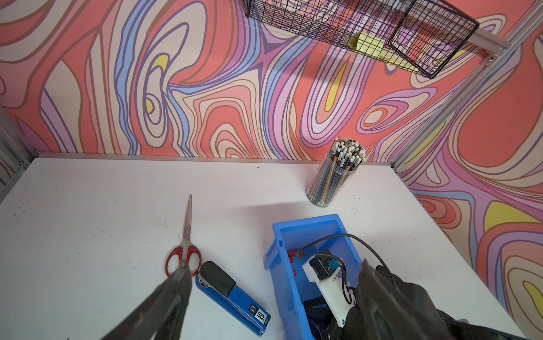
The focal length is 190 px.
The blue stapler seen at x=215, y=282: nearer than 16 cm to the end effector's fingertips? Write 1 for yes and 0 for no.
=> 0
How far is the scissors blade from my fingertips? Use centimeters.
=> 41.3 cm.
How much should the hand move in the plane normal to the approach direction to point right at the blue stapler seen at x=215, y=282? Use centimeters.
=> 9.4 cm to the left, 21.4 cm down.
